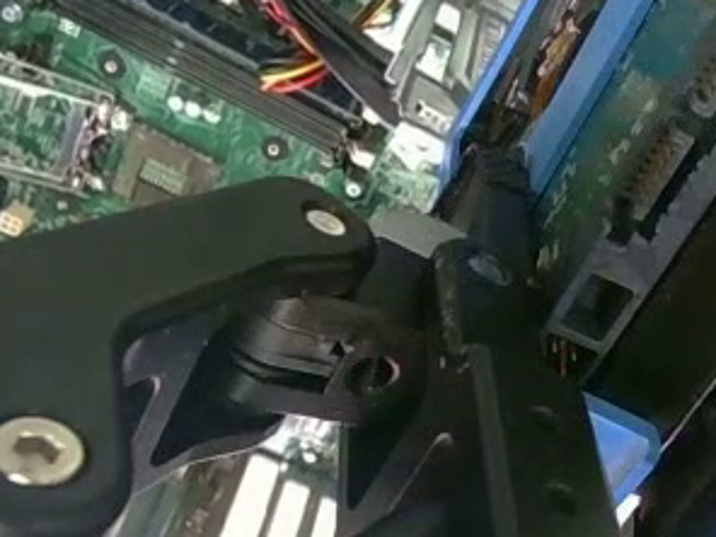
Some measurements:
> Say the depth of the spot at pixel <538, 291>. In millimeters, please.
118 mm
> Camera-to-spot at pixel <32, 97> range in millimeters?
446 mm
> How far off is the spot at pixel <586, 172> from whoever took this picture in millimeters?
123 mm
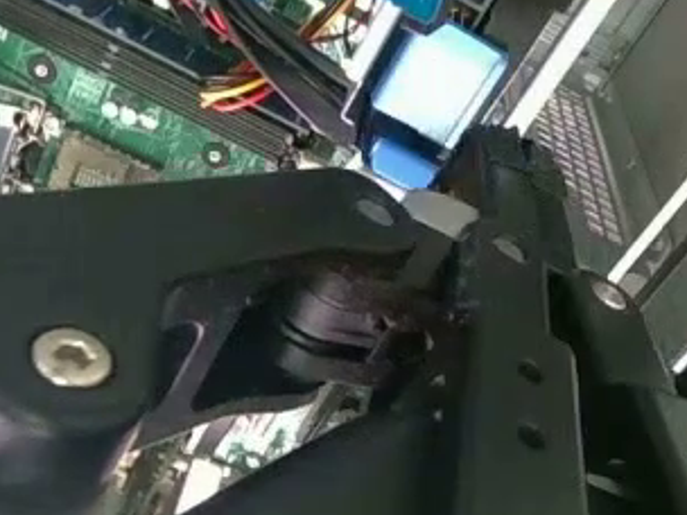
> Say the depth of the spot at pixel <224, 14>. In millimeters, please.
281 mm
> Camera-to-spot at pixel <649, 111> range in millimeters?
294 mm
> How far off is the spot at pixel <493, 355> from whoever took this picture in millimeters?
90 mm
